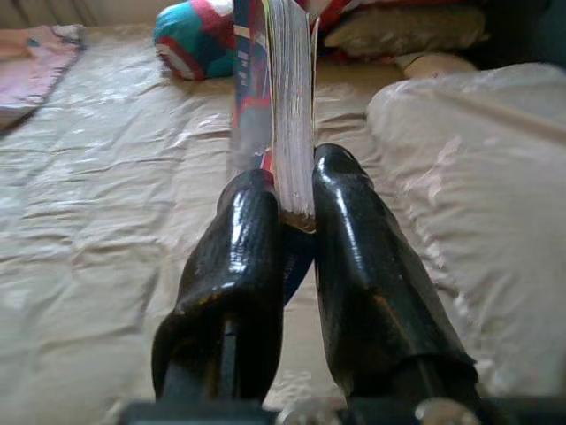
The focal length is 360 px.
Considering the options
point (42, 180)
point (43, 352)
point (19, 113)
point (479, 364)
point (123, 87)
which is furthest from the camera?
point (123, 87)

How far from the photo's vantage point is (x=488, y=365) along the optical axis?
0.364 meters

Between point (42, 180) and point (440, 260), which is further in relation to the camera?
point (42, 180)

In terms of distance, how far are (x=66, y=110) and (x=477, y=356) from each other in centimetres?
100.8

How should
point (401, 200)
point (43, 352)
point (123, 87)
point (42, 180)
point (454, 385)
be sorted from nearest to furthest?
1. point (454, 385)
2. point (43, 352)
3. point (401, 200)
4. point (42, 180)
5. point (123, 87)

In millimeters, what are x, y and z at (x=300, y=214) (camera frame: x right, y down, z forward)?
(4, 1, 77)

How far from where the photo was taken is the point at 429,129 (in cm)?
58.0

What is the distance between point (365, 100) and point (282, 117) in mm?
816

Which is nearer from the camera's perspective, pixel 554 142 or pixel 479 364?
pixel 479 364

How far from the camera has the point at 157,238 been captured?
0.572 metres

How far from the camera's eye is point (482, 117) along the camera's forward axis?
1.871 ft

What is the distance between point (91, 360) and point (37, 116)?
0.721m

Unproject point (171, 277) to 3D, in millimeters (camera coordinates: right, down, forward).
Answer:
(-158, 98, 513)

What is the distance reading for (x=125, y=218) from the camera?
2.008 feet

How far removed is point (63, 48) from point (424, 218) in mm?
1220

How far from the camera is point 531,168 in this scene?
46.8cm

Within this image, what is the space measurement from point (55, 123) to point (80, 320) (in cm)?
59.6

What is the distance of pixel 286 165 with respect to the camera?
0.273ft

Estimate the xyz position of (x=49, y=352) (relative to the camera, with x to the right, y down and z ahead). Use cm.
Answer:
(-28.6, 17.7, 44.1)

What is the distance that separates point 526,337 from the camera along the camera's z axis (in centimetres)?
33.8

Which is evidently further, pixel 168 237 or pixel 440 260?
pixel 168 237

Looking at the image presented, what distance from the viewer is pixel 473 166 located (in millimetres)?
496

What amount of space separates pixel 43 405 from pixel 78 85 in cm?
88.0
